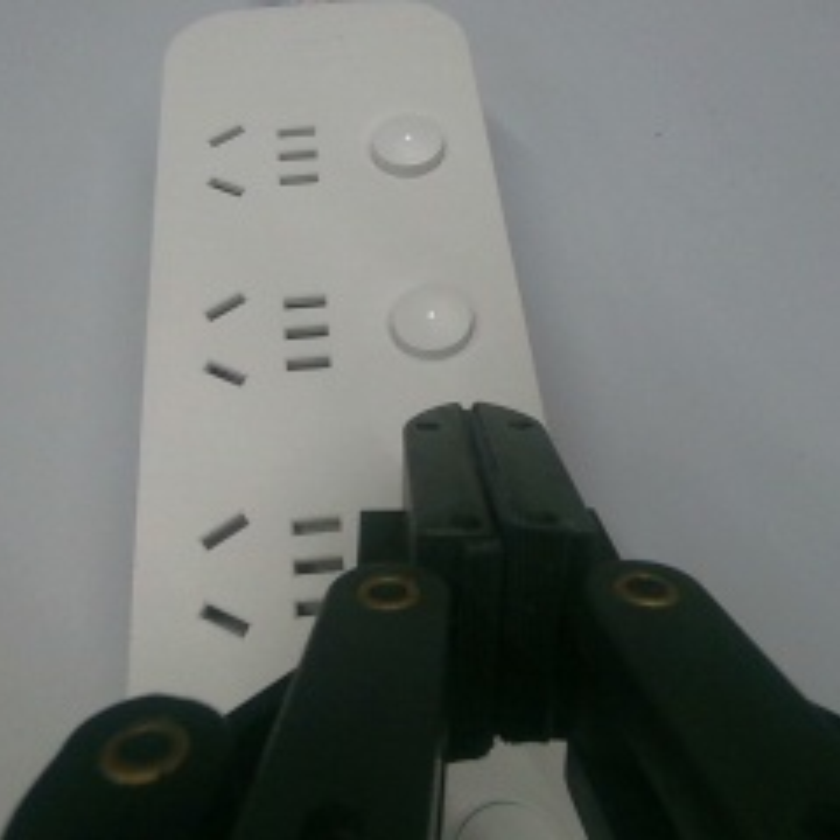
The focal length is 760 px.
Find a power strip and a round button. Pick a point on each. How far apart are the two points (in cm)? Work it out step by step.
Power strip: at (337, 313), depth ≈ 13.6 cm
Round button: at (407, 145), depth ≈ 15.2 cm
Difference across the image ≈ 3.8 cm
Depth difference = 15.2 - 13.6 = 1.6 cm
Straight-line distance = √(difference across the image² + depth difference²) = √(3.8² + 1.6²) = 4.1 cm
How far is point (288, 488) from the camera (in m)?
0.122
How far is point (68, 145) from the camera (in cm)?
19.7
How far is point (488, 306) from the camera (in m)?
0.137
